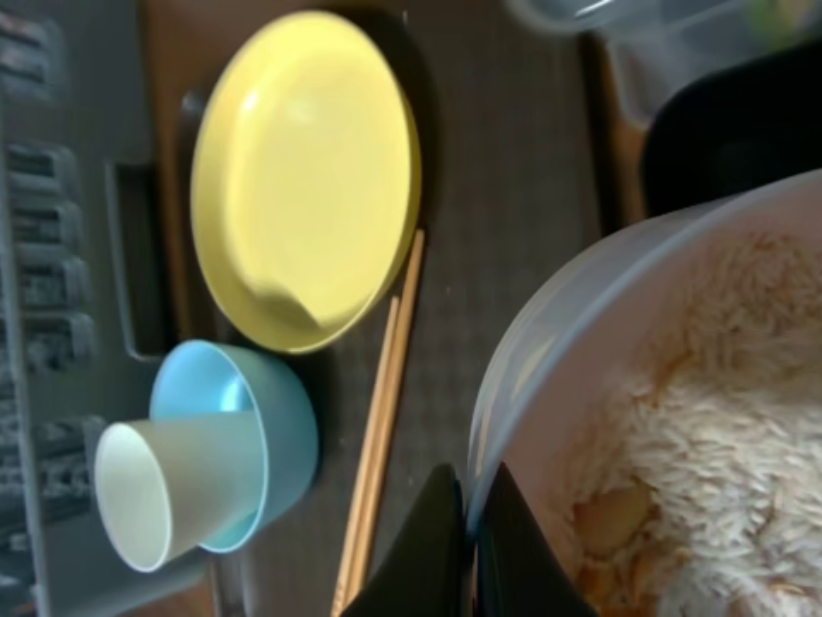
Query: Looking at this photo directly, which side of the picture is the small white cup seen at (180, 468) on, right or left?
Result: Left.
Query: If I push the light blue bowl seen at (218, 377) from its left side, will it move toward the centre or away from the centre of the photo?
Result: Toward the centre.
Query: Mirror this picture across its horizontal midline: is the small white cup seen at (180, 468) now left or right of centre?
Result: Left.
